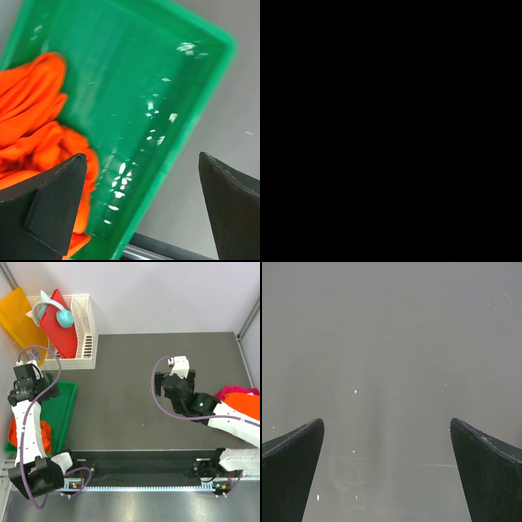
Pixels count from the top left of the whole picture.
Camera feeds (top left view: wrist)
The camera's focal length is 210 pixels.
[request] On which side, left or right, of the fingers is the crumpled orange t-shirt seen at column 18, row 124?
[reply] Left.
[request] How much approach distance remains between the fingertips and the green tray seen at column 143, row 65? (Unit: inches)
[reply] Roughly 7.5 in.
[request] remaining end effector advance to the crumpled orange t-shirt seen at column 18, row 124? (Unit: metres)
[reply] Roughly 0.085 m.
